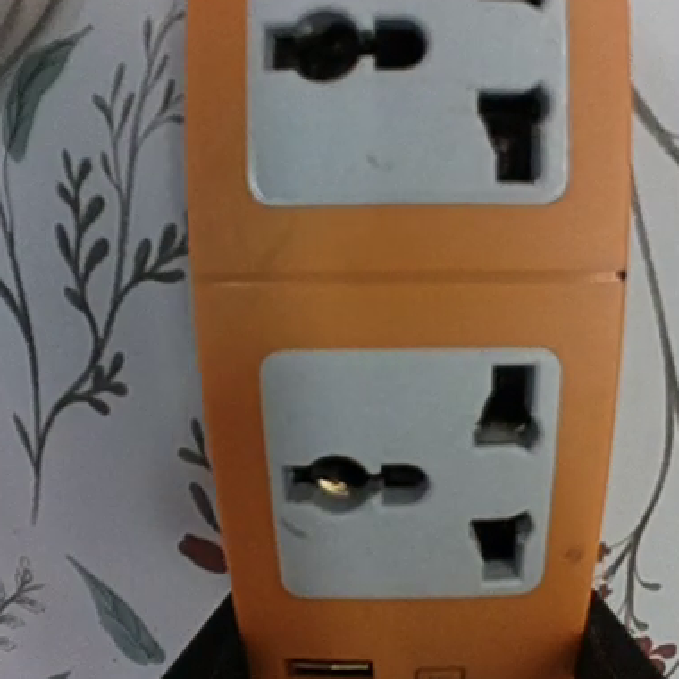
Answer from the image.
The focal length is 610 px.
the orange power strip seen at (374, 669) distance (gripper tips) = 1.8 centimetres
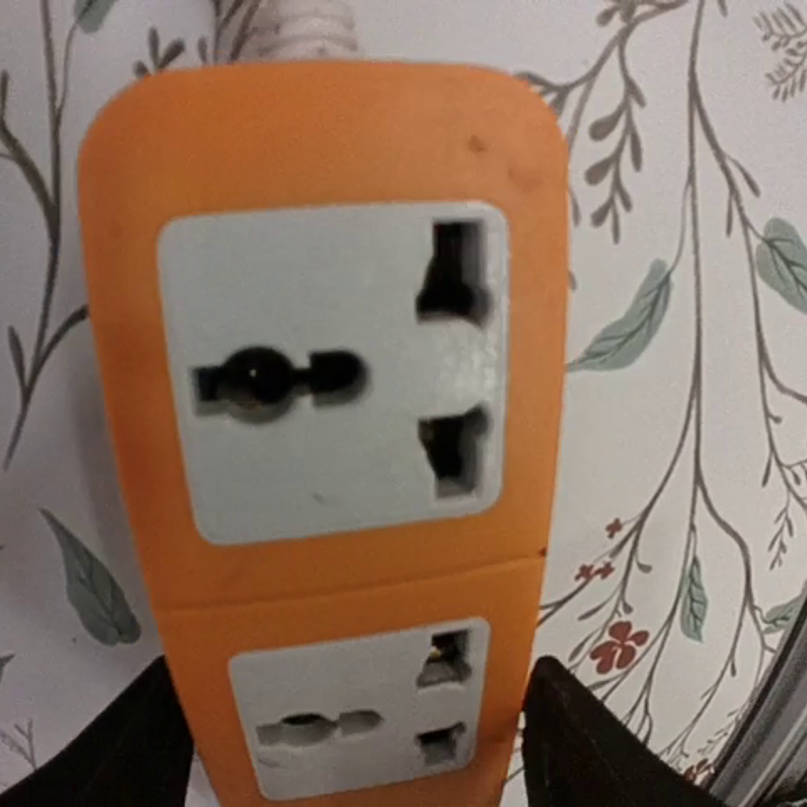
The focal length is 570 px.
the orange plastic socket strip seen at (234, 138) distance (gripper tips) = 8.9 centimetres
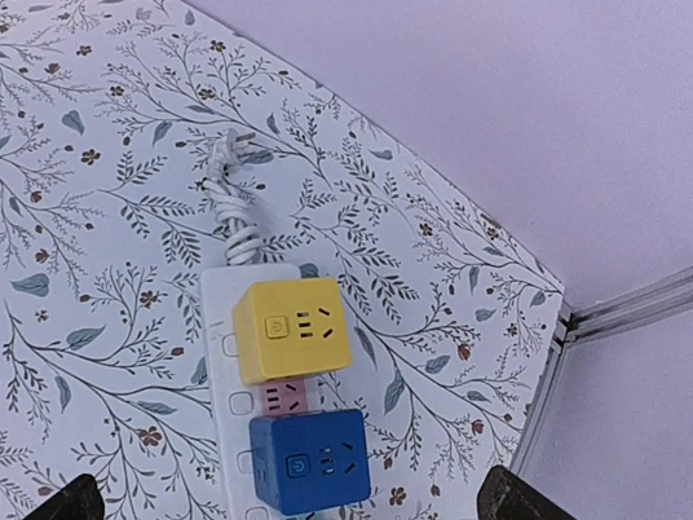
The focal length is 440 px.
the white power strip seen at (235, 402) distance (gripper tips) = 20.9 centimetres
